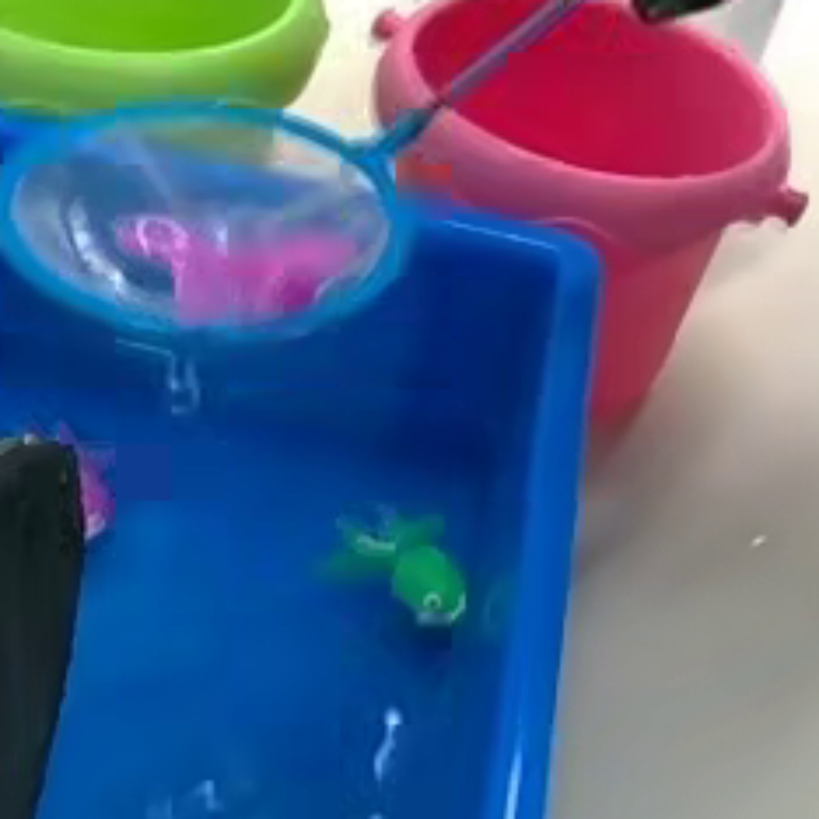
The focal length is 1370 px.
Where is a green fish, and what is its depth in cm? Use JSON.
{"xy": [400, 547], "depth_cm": 33.2}
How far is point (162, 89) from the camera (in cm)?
33.5
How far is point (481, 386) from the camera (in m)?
0.337
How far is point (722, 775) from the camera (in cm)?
32.0
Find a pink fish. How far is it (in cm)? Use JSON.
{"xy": [222, 285], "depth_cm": 25.2}
